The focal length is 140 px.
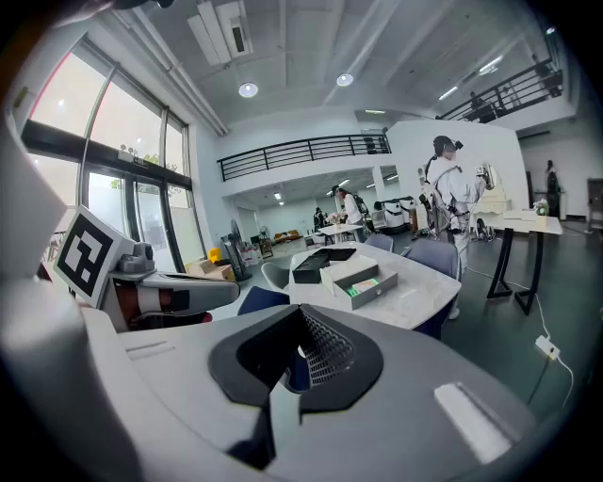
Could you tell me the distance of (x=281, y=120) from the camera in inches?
151.99

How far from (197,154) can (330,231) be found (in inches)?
149.92

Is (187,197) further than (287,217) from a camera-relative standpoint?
No

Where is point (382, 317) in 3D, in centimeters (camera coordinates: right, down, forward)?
(24.5, 24.6, 36.5)

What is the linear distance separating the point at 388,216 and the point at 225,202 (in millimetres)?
4952

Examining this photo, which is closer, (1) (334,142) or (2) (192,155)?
(2) (192,155)

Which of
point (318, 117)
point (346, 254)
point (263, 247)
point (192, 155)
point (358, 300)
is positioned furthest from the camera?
point (263, 247)

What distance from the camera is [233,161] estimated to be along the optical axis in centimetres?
401.6

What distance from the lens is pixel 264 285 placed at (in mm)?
2640

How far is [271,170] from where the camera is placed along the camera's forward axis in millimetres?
4129

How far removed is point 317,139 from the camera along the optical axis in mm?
4060

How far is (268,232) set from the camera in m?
5.966

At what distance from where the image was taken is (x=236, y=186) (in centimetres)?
411.7

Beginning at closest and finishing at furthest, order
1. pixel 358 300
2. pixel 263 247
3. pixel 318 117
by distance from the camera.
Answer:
pixel 358 300 → pixel 318 117 → pixel 263 247

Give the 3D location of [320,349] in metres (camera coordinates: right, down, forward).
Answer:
(0.011, 0.070, 0.074)

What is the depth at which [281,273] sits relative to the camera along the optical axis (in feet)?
3.647

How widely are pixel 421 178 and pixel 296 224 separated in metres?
4.727

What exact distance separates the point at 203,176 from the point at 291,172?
249.9 centimetres

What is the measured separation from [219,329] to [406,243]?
3.673 metres

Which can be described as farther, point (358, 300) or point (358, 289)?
point (358, 289)

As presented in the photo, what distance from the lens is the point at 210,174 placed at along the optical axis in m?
3.469

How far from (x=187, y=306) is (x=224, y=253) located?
397.1 cm

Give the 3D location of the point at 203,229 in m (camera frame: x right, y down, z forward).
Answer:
(-2.402, -0.185, 3.087)
